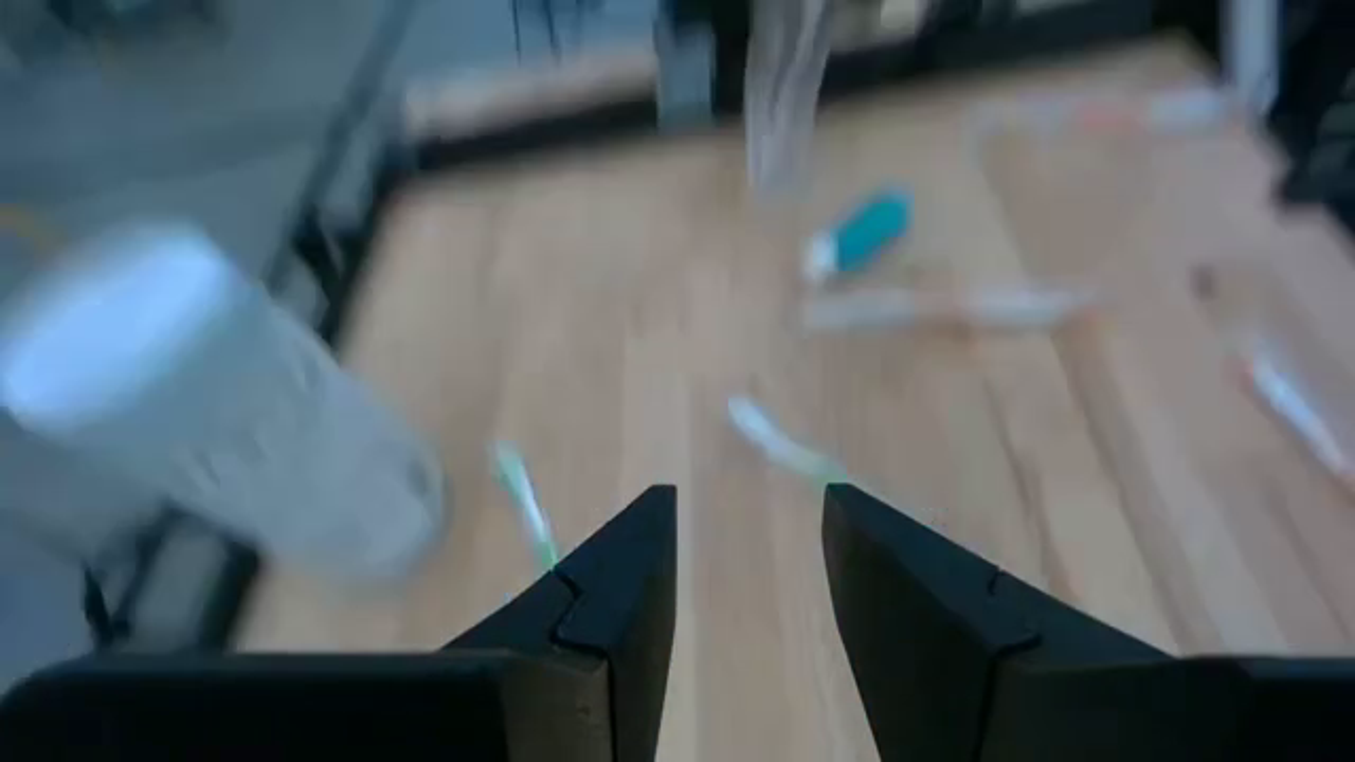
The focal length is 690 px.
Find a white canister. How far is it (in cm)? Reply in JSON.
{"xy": [166, 373], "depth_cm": 27.9}
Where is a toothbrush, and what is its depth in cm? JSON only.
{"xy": [511, 466], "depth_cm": 45.2}
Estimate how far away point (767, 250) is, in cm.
52.4
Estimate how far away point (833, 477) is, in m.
0.408
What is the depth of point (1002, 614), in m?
0.065
